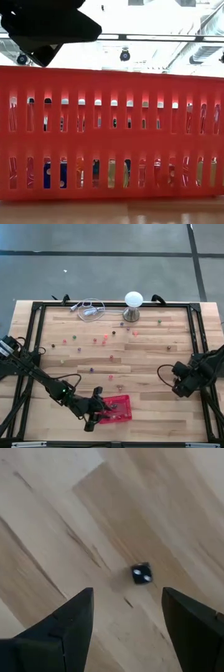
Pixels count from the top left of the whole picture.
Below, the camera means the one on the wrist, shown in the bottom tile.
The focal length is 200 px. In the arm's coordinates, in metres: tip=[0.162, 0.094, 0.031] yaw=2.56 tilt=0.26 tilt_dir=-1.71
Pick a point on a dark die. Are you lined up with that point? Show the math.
Dark die: at (140, 574)
Where the gripper would land: (132, 578)
Error right in the image ≈ 0.006 m
Error up in the image ≈ 0.003 m
Image right, in the arm's axes = (cos(yaw), sin(yaw)) = (cos(2.56), sin(2.56)) = (-0.836, 0.549)
Image up, in the arm's axes = (-sin(yaw), cos(yaw)) = (-0.549, -0.836)
Move = error right × image right + error up × image up = 0.006 × (-0.836, 0.549) + 0.003 × (-0.549, -0.836) = (-0.007, 0.001) m
Goal = tip + move = (0.162, 0.094) + (-0.007, 0.001) = (0.155, 0.095) m
Distance to move = √((-0.007)² + 0.001²) = 0.007 m
Lined up (within 0.02 m)? 0.007 < 0.02, so yes
